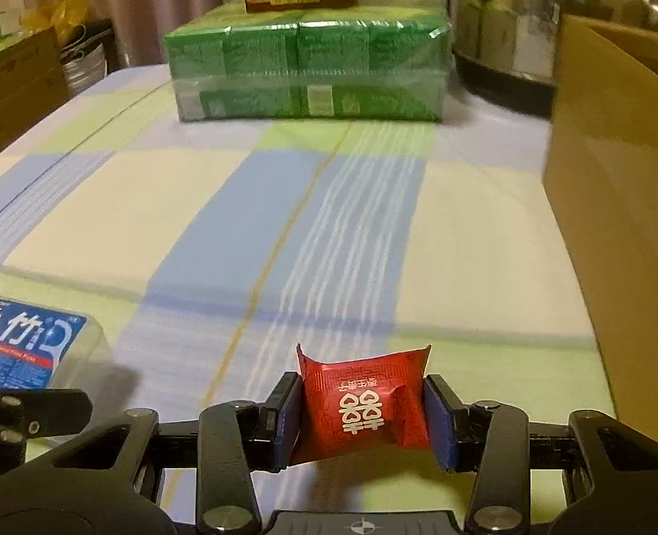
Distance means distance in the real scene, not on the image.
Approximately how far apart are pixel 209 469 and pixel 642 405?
15.8 centimetres

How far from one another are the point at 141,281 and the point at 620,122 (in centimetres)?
26.4

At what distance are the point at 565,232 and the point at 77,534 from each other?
0.276m

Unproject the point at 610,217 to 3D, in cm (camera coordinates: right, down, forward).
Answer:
(12.9, -2.3, 18.1)

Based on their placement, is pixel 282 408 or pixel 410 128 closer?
pixel 282 408

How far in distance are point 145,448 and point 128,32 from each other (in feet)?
5.417

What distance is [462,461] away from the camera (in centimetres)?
9.0

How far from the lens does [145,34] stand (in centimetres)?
133.9

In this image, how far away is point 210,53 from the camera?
0.375m

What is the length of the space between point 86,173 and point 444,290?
326 mm

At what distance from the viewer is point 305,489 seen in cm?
15.8

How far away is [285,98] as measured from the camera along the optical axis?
0.393 metres

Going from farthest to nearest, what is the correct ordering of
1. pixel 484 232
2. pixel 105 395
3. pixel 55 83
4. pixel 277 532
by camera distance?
pixel 55 83 > pixel 484 232 > pixel 105 395 > pixel 277 532

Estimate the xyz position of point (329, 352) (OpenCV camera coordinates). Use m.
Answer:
(0.000, 0.039, 0.207)

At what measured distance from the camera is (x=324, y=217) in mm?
288

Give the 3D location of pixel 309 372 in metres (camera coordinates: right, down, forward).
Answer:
(-0.006, 0.031, 0.133)

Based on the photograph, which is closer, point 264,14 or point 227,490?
point 227,490

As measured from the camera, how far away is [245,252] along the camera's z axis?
267 millimetres

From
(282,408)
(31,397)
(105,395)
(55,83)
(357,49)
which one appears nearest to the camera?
(282,408)

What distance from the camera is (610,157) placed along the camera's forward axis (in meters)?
0.178

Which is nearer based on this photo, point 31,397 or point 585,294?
point 31,397

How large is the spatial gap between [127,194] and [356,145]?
0.187m

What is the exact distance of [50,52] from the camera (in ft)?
3.372
